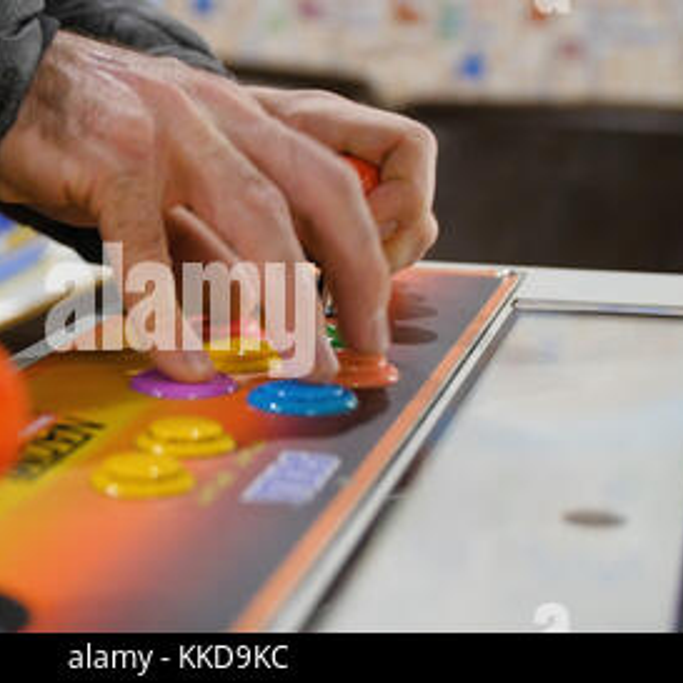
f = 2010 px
(1) What is the maximum extent of the yellow arcade button near (141, 476)?
Solution: 3 centimeters
(2) longest dimension the purple arcade button near (181, 389)
Solution: 3 centimeters
(3) wondering how long the arcade button near (303, 399) is
Solution: 3 centimeters
